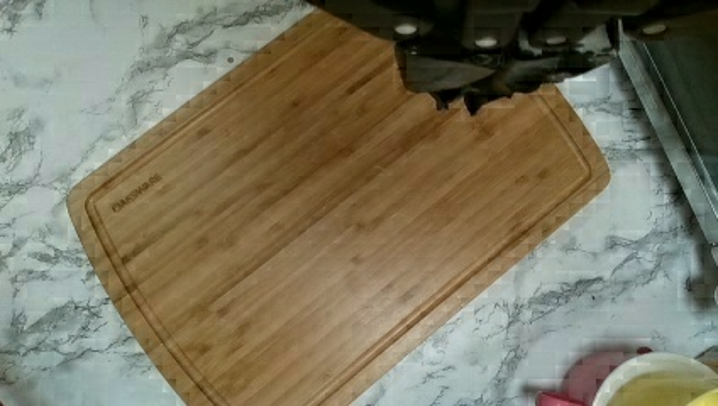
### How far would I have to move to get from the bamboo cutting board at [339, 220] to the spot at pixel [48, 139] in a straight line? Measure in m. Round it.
0.28 m

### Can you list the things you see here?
Wooden cutting board, marble-patterned surface, black gripper, pale bowl or cup, reddish-pink object

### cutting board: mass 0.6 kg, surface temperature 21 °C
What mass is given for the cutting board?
The cutting board's mass is given as 0.6 kg.

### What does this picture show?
A wooden cutting board lies at an angle on a white and grey marble-patterned surface, with a dark gripper above it and a pale round container in the corner.

